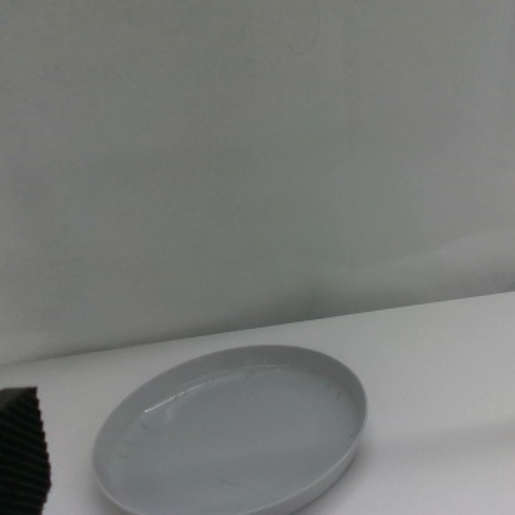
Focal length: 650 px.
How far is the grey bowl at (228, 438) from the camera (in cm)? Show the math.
Real span ≈ 18.3 cm
Edge pixels: (100, 430), (361, 430)
Apparent span = 361 - 100 = 261 px
Depth = focal length · real span / apparent span = 650 · 18.3 / 261 = 45.6 cm
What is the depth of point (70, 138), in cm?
54.3
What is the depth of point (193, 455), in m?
0.43
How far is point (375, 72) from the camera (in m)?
0.55
